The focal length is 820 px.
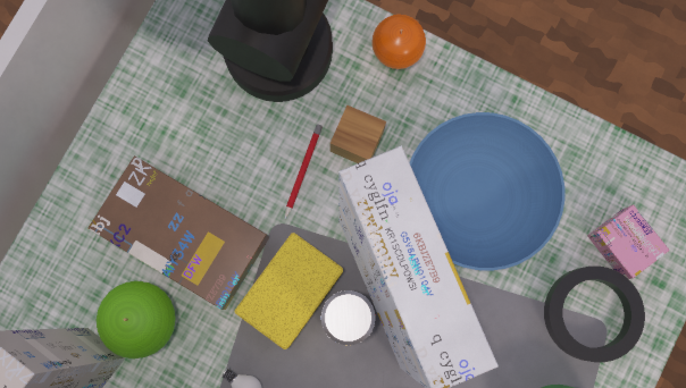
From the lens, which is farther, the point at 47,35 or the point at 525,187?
the point at 525,187

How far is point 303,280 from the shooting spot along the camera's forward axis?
89.9cm

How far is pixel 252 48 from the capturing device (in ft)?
2.670

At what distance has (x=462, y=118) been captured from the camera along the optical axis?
0.916 metres

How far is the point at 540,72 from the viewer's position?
1.904 metres

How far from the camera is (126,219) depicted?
909 mm

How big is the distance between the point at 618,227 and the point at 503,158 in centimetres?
14.8

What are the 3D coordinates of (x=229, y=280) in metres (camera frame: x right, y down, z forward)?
(-0.124, 0.095, 0.899)

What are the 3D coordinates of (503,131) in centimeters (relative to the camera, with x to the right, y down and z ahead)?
(18.2, -7.1, 93.4)

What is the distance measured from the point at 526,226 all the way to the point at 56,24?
1.830 ft

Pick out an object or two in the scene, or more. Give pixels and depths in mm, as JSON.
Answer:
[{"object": "box", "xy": [410, 273], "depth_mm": 616}, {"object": "can", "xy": [348, 318], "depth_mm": 800}, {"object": "sponge", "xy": [289, 291], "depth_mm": 897}]

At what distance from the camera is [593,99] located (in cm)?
189.5

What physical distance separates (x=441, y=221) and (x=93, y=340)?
16.03 inches

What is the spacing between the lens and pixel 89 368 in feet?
2.622

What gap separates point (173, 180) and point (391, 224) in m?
0.373

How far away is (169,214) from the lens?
0.910 meters
